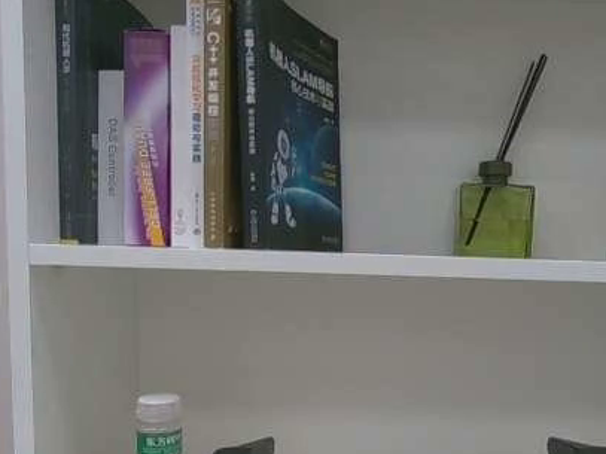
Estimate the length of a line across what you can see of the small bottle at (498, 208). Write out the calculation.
Actual span ≈ 9.0 cm
Edges: (459, 206), (534, 210)
Apparent span = √((534 − 459)² + (210 − 206)²) = 75 px
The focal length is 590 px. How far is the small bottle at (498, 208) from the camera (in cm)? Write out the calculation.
Depth = focal length × actual span ÷ apparent span = 590 × 9.0 ÷ 75 = 70.8 cm
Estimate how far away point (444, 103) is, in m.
0.726
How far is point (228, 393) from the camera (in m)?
0.757
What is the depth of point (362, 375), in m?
0.760
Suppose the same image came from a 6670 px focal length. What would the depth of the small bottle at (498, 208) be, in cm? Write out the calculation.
Depth = focal length × actual span ÷ apparent span = 6670 × 9.0 ÷ 75 = 800.4 cm
